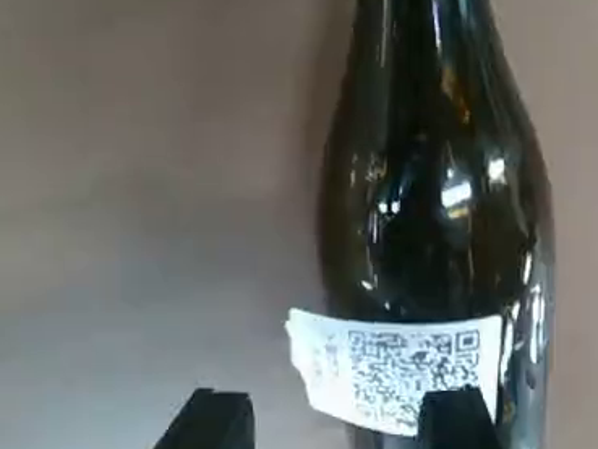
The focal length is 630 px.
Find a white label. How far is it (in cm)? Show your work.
Location: (399, 372)
Opposite edges: (297, 371), (496, 377)
Size in pixels = √((496 − 297)² + (377 − 371)²) = 199 px
Physical size ≈ 6.9 cm
Distance = focal length × physical size ÷ size in pixels = 630 × 6.9 ÷ 199 = 21.8 cm
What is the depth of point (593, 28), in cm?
25.2
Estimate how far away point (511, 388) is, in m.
0.219
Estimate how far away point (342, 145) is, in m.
0.198
